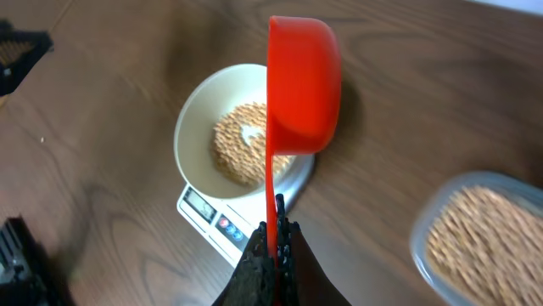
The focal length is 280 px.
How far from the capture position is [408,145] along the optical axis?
0.341 m

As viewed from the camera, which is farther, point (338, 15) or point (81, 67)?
point (81, 67)

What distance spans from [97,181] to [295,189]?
1.357ft

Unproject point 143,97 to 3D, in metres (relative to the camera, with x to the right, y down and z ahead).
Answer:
(-0.252, -0.109, 0.551)

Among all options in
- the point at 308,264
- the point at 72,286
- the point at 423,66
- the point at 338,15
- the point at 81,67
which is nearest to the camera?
the point at 308,264

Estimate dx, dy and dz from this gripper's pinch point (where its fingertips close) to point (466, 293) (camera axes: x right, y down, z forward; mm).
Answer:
(172, 89, 143)

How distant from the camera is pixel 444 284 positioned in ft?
0.785

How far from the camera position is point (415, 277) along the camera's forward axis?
0.304m

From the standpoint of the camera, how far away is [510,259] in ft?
0.791

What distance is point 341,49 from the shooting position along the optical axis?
411 mm

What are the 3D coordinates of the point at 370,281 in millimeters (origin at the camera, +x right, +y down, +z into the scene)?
(119, 152, 320)

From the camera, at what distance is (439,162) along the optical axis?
12.75 inches

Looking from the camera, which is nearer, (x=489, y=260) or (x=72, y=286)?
(x=489, y=260)

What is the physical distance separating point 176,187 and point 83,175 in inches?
9.72

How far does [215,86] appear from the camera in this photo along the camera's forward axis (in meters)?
0.362

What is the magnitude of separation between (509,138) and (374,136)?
142 millimetres

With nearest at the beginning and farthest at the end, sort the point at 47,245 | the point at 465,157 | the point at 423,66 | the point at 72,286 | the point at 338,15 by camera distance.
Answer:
the point at 465,157, the point at 423,66, the point at 338,15, the point at 72,286, the point at 47,245

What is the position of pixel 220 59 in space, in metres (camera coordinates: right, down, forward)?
(-0.088, -0.166, 0.498)

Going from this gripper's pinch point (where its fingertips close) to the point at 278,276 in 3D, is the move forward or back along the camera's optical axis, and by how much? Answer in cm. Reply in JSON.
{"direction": "back", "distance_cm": 3.0}

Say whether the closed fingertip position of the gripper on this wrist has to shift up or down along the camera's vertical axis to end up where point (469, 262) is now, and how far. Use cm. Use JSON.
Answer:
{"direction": "down", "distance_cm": 6.5}

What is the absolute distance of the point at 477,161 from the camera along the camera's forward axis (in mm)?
310

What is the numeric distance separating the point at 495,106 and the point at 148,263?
53.2 centimetres

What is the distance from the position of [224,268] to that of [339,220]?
0.586 ft

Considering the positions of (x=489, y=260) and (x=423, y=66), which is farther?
(x=423, y=66)

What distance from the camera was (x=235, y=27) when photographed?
504mm

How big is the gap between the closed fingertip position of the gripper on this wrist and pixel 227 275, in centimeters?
33.1

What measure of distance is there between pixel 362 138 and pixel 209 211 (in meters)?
0.240
